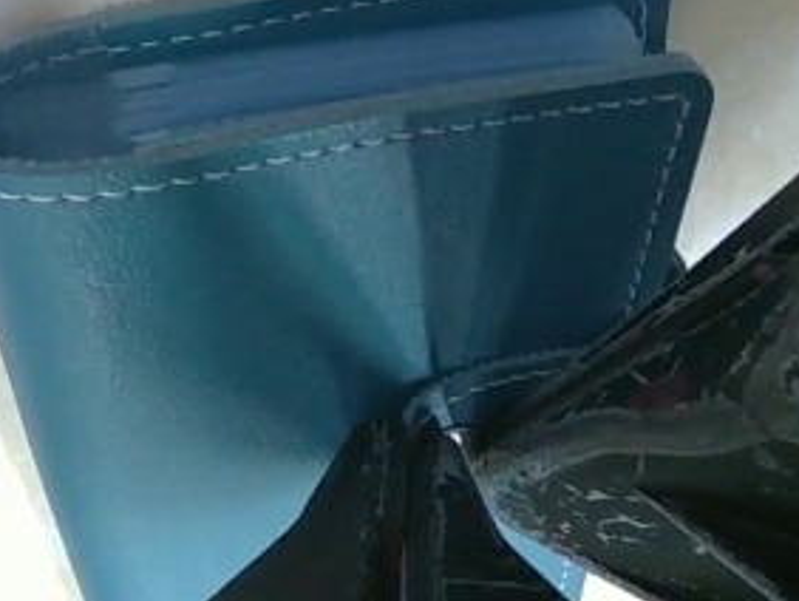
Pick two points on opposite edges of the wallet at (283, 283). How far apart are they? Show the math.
Real span ≈ 7.5 cm
Opposite edges: (5, 372), (699, 151)
Span in the image = sqrt((699 - 5)^2 + (372 - 151)^2) = 728 px
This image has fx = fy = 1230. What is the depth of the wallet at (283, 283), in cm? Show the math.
Distance = focal length * real span / span in the image = 1230 * 7.5 / 728 = 12.7 cm
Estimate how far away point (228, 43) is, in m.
0.121
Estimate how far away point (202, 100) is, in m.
0.117
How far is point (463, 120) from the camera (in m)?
0.117
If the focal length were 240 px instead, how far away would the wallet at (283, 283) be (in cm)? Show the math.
Distance = focal length * real span / span in the image = 240 * 7.5 / 728 = 2.5 cm
